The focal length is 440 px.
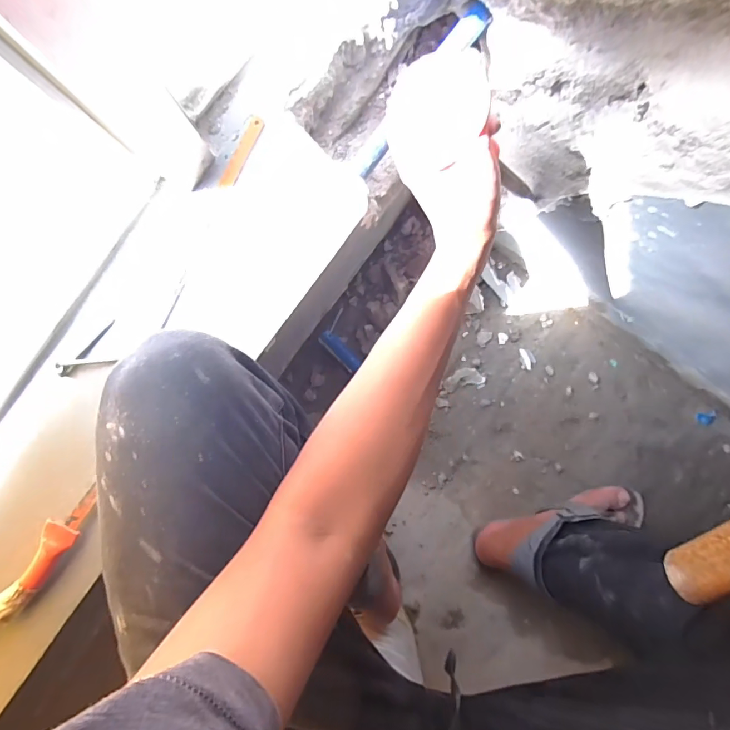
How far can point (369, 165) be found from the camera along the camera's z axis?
0.405 meters

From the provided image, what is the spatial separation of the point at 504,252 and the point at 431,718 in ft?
1.805

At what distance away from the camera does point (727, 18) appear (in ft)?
0.952

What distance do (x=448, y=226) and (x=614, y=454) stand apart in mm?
514

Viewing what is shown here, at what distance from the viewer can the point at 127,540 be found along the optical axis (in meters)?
0.271

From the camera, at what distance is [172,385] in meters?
0.265

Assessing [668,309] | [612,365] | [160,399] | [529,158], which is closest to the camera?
[160,399]

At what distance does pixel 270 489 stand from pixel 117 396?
0.369 feet

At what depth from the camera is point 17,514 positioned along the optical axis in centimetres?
39.9

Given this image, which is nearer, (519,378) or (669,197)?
(669,197)

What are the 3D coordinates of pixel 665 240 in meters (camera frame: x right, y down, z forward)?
(0.283, -0.118, 0.413)

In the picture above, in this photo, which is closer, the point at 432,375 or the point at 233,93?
the point at 432,375

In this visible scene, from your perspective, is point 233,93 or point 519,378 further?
point 519,378

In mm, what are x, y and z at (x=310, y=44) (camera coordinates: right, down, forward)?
(-50, -290, 397)

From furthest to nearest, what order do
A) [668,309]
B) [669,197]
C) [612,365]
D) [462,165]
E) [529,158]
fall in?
[612,365] → [668,309] → [529,158] → [669,197] → [462,165]

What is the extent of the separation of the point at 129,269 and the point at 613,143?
0.430 metres

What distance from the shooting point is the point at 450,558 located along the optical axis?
2.189ft

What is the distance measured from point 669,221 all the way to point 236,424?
0.406 metres

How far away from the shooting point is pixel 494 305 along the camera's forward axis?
2.154 ft

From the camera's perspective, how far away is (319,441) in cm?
29.9

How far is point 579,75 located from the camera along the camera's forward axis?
365 mm

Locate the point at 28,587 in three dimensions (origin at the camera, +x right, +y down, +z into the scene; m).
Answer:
(-0.288, 0.191, 0.376)

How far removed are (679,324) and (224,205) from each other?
0.527m
